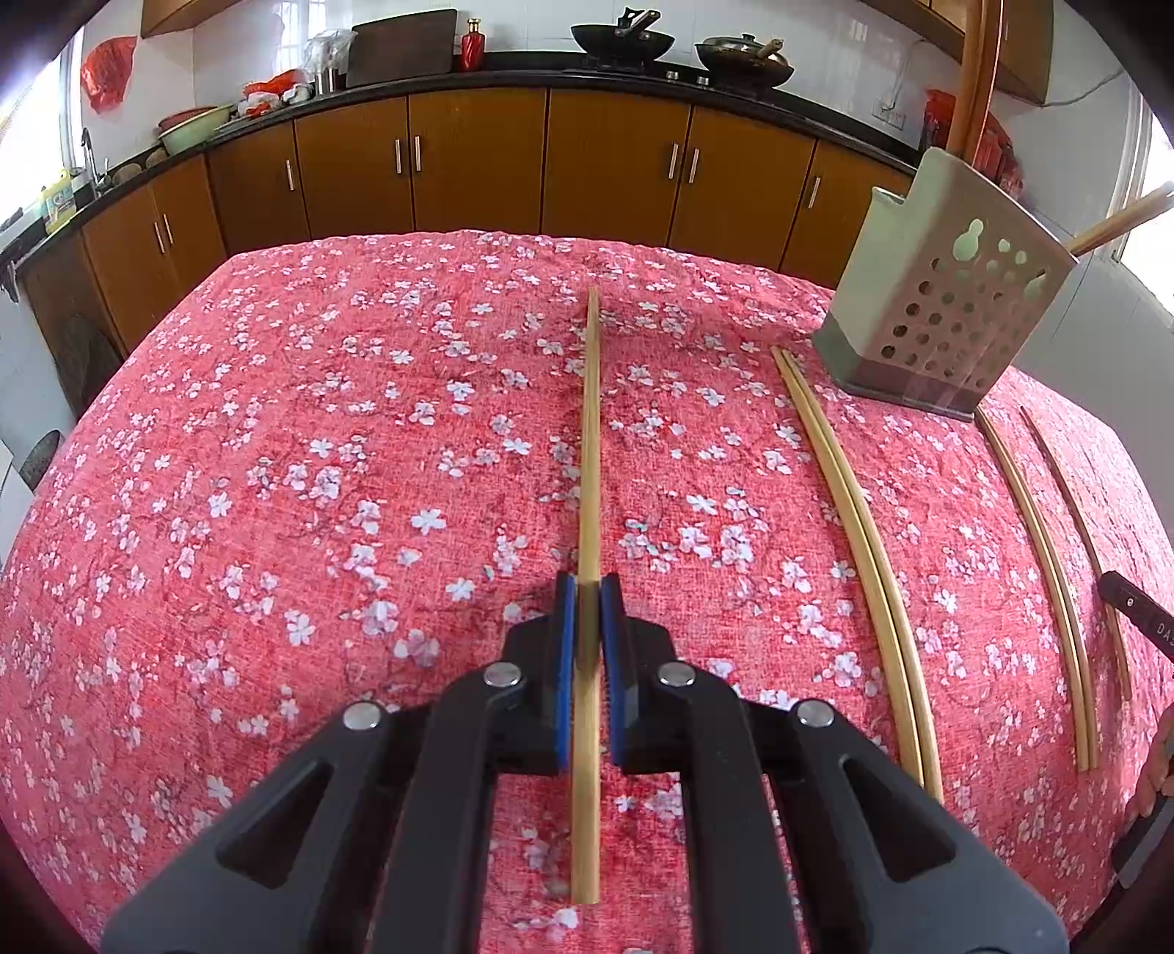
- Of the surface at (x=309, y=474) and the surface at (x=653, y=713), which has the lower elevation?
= surface at (x=309, y=474)
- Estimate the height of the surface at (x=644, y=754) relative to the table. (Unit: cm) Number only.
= 4
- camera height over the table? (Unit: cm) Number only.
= 12
